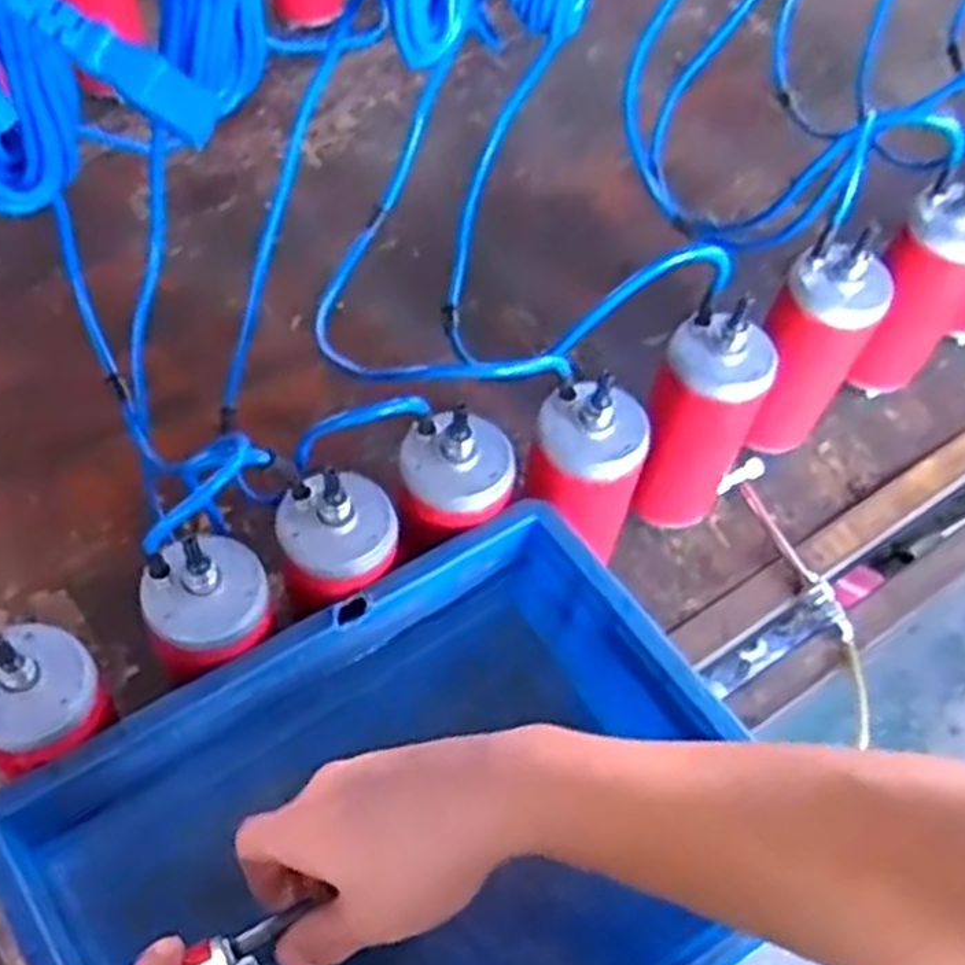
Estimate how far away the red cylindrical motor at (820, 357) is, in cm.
78.6
